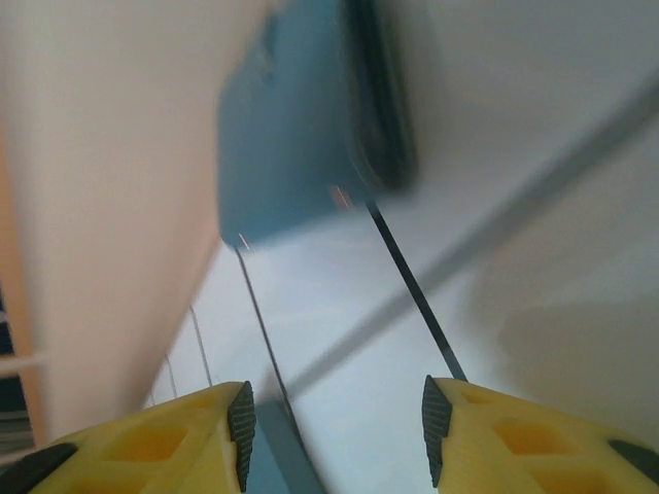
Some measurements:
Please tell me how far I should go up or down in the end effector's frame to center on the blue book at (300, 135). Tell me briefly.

Go 4.6 cm up.

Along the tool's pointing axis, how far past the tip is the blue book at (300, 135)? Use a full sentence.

The approach-axis offset between the TCP and the blue book at (300, 135) is 7.2 cm.

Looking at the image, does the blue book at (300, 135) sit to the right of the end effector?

no

